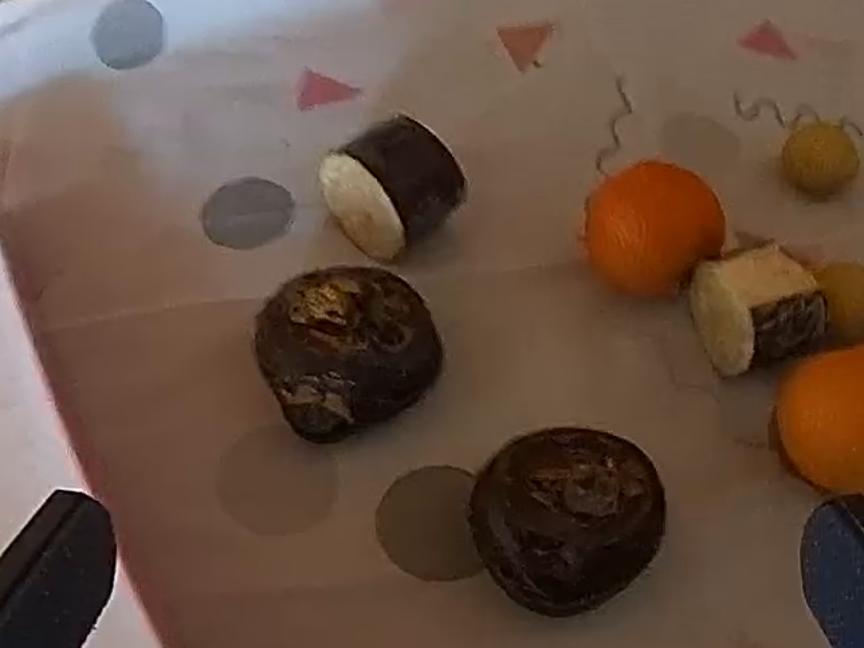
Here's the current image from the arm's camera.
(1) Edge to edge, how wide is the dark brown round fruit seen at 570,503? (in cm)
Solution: 4.3 cm
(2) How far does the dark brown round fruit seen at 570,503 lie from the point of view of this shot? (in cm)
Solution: 16.9 cm
